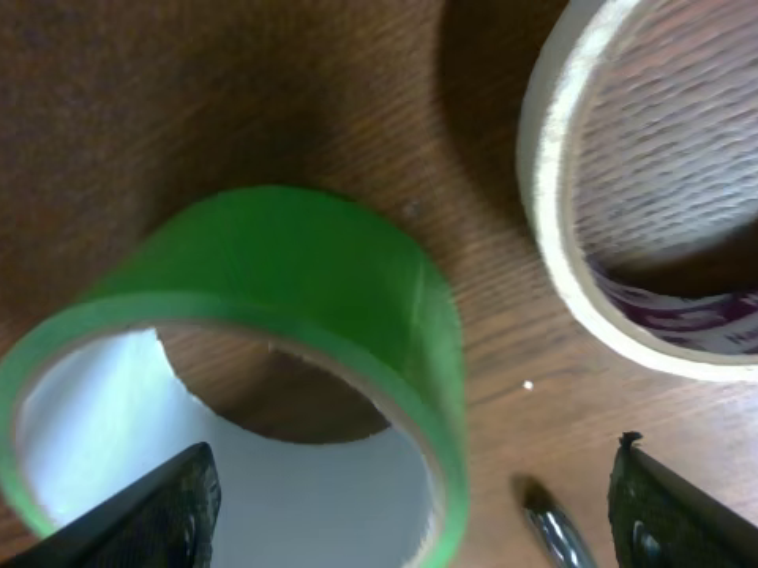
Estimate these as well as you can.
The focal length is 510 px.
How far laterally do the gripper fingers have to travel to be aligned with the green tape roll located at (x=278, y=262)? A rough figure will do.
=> 23 millimetres left.
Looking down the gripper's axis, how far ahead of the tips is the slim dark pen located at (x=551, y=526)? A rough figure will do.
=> 47 millimetres.
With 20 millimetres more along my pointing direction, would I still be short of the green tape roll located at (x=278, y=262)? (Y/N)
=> N.
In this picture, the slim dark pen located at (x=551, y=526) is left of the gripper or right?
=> Right.
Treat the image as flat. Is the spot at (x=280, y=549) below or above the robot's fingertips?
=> Below.
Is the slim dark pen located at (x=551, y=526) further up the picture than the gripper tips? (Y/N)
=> N.
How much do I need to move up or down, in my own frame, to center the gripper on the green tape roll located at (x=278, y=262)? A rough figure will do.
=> 38 millimetres up.
